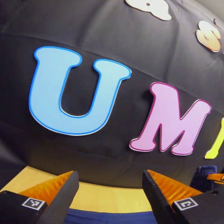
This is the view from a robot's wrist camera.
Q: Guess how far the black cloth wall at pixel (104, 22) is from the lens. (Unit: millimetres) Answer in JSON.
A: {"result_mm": 361}
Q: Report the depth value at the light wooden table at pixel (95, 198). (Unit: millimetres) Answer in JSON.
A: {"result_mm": 474}
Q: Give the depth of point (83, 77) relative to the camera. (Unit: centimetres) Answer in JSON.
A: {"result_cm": 40.2}
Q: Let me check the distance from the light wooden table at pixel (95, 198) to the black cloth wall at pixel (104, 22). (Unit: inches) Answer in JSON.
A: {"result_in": 31.4}
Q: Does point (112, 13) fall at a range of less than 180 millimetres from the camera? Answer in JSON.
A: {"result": false}
